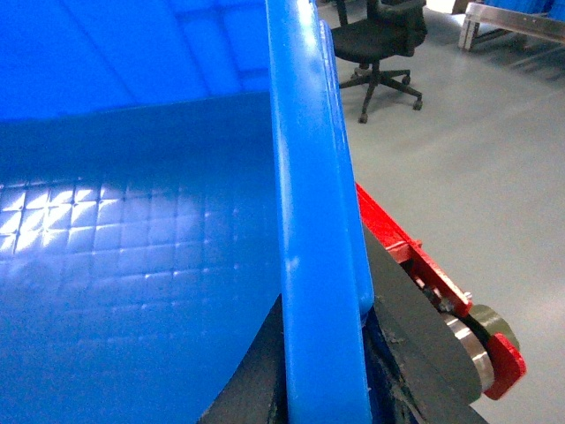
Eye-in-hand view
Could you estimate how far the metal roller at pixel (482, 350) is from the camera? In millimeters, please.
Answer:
Maybe 388 mm.
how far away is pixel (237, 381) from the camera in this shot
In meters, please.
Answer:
Looks like 0.065 m.
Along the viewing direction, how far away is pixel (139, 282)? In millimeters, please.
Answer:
The camera is 242 mm from pixel (139, 282).
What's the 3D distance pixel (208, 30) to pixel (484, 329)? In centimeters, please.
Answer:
Roughly 40.4 cm.
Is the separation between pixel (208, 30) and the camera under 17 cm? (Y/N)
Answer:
N
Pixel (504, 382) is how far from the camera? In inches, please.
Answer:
Roughly 15.0 in.
